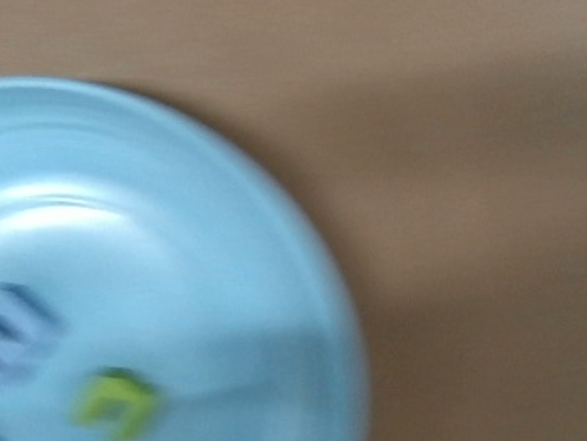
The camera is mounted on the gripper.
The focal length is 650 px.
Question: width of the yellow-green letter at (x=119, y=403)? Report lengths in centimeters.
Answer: Around 2.6 cm.

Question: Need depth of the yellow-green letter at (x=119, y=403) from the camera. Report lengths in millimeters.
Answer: Around 224 mm.

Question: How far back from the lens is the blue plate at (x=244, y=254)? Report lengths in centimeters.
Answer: Around 21.0 cm.

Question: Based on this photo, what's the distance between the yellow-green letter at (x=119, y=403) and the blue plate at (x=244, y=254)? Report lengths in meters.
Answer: Around 0.068 m.

